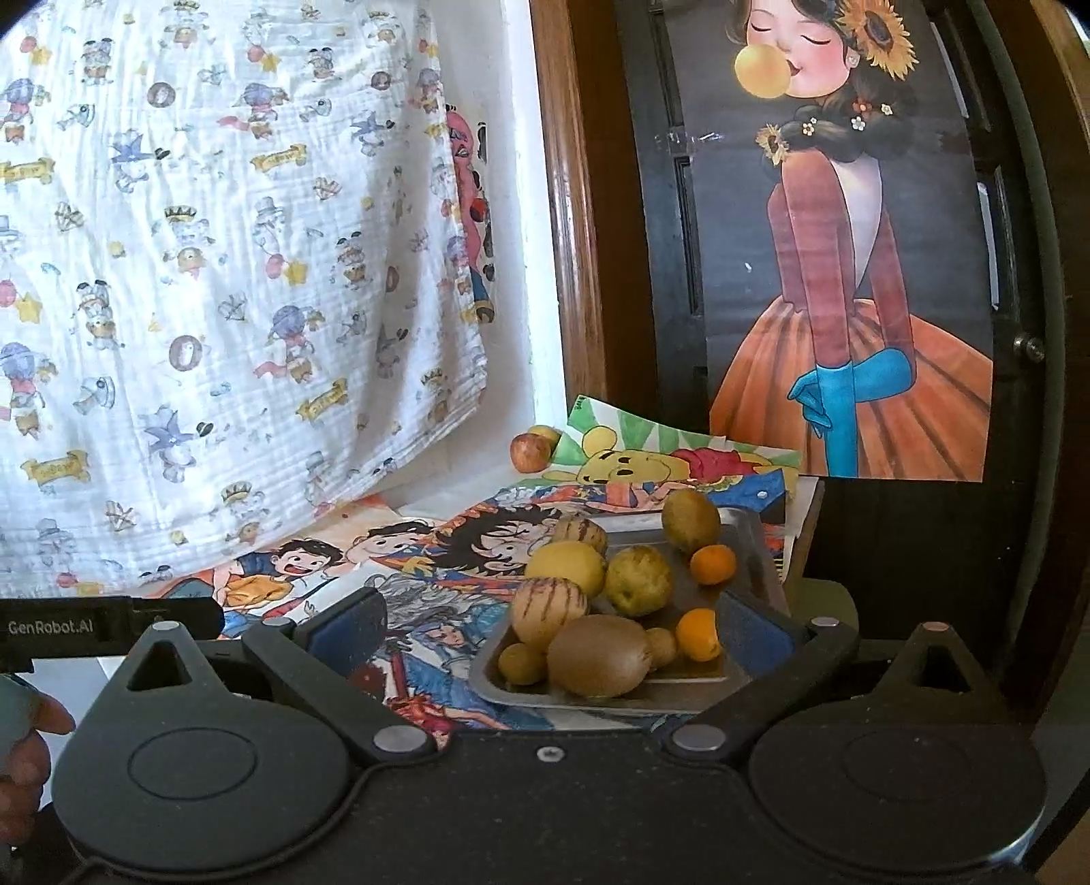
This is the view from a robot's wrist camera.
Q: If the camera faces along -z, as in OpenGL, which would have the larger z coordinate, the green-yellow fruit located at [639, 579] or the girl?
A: The green-yellow fruit.
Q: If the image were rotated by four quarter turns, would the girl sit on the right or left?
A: Right.
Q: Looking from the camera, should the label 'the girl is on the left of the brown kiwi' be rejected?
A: Yes.
